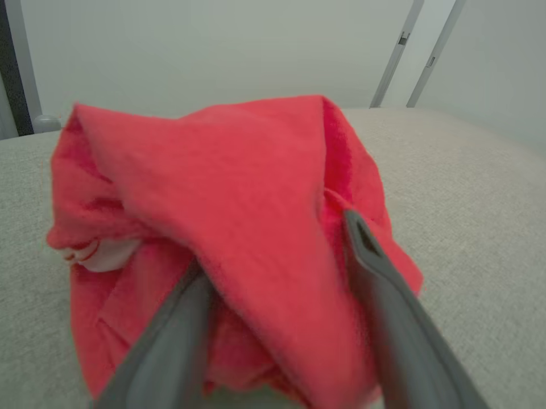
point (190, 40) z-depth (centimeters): 54.7
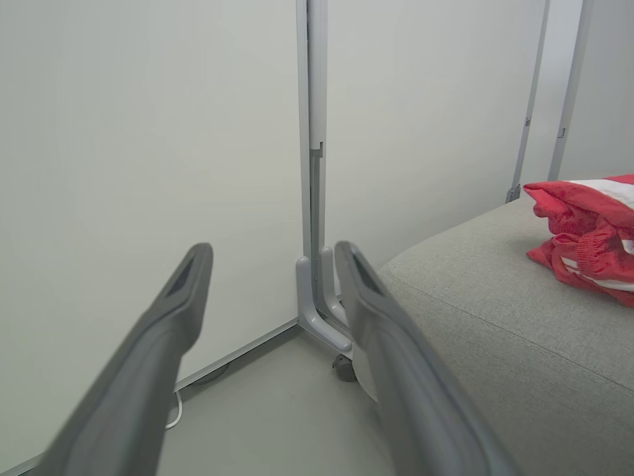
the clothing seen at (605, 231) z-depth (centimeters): 37.7
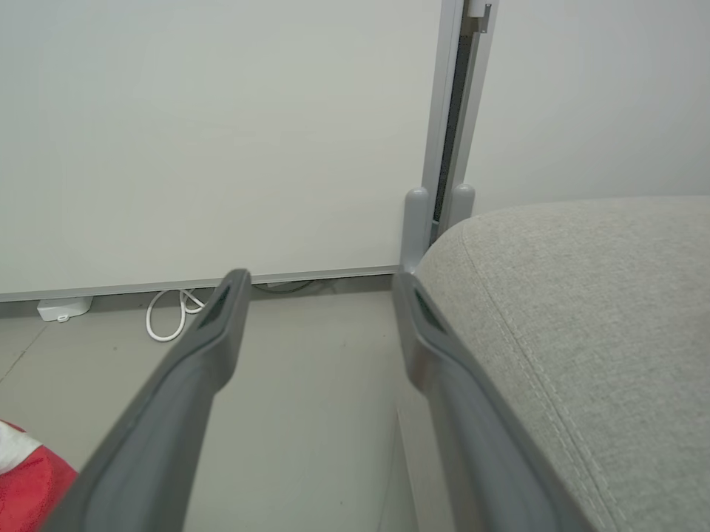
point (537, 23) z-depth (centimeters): 49.8
